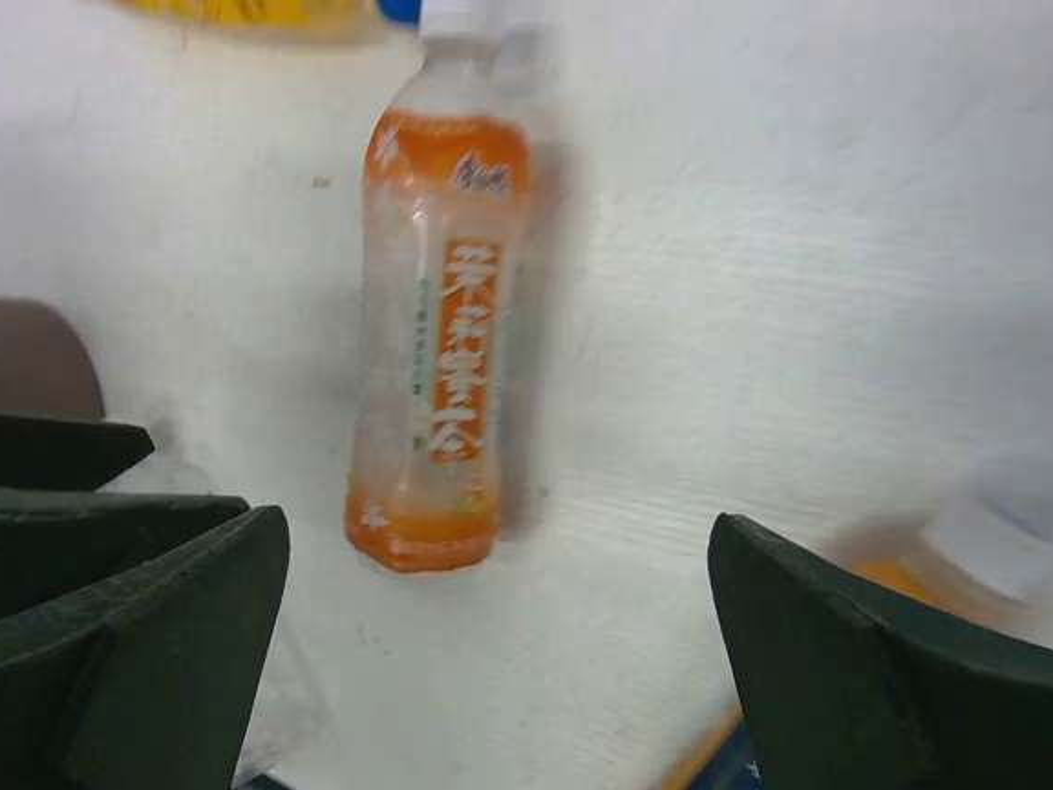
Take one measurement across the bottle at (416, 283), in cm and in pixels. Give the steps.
Actual span: about 5.4 cm
Opposite edges: (364, 281), (508, 289)
Span in the image = sqrt((508 - 364)^2 + (289 - 281)^2) = 144 px
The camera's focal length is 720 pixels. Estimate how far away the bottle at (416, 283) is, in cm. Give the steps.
Distance from the camera = focal length * actual span / span in the image = 720 * 5.4 / 144 = 27.0 cm
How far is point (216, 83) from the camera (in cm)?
37.2
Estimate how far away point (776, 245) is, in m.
0.253
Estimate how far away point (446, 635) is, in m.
0.351
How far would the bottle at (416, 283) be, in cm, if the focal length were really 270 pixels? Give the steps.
Distance from the camera = focal length * actual span / span in the image = 270 * 5.4 / 144 = 10.1 cm
